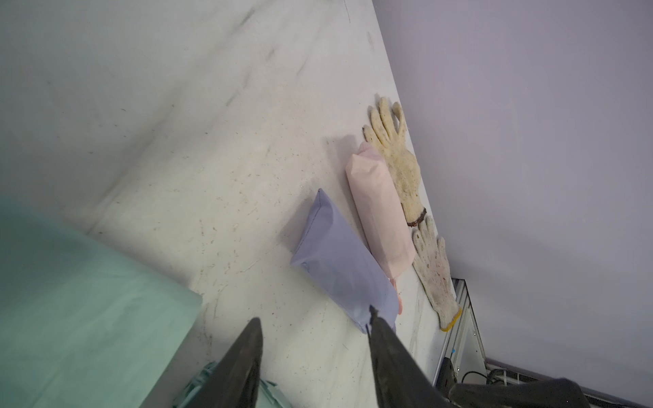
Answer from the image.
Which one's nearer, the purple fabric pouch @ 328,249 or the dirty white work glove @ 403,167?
It looks like the purple fabric pouch is nearer.
